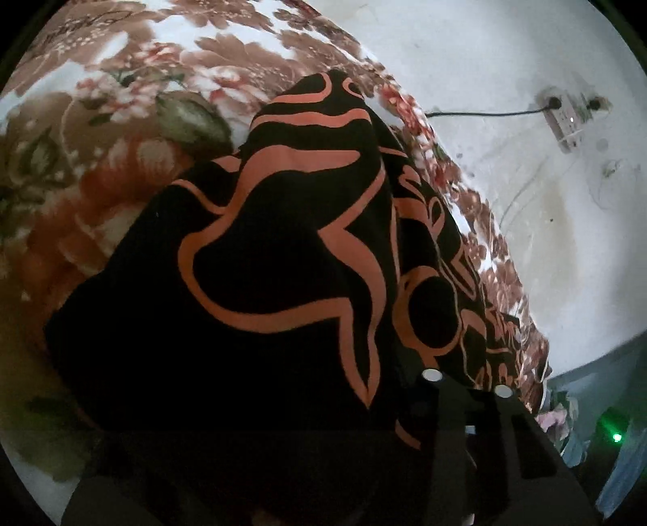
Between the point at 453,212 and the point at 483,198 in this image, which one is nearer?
the point at 453,212

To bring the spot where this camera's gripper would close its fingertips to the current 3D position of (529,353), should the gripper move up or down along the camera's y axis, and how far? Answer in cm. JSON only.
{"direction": "down", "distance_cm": 29.4}

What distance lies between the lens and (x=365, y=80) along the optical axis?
0.383m

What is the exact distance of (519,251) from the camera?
61.7cm

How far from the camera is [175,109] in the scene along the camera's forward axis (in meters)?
0.107

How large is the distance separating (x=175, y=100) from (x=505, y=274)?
2.611 feet

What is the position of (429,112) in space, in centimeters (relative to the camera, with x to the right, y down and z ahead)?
(26.7, -40.3, 52.0)

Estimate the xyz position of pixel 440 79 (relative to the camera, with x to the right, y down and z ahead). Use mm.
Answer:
(290, -478, 451)

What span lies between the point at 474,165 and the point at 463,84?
229 millimetres

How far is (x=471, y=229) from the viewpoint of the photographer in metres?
0.485

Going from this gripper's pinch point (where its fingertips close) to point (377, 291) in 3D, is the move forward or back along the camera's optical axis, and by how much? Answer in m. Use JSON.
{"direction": "back", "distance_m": 0.046}

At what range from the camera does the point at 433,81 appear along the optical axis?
18.22 inches

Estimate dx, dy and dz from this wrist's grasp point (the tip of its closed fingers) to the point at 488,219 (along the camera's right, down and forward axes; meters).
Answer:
(0.446, -0.165, 0.442)

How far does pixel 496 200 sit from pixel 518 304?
0.334m

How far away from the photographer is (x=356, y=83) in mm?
365

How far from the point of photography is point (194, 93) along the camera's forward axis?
4.75 inches

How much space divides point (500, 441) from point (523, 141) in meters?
0.727

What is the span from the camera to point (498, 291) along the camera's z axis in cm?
54.3

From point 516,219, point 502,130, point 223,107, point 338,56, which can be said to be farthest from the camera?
point 516,219

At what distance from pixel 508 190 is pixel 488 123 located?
19.9 centimetres

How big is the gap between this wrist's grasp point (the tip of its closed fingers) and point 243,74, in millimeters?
225

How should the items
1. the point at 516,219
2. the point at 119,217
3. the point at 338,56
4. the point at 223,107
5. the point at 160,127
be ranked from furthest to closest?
the point at 516,219 > the point at 338,56 > the point at 223,107 > the point at 160,127 > the point at 119,217

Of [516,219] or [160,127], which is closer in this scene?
[160,127]

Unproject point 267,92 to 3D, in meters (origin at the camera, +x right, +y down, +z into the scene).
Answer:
(-0.054, -0.159, 0.181)

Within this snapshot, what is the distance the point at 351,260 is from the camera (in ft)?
0.264

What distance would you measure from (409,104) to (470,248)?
37.5 cm
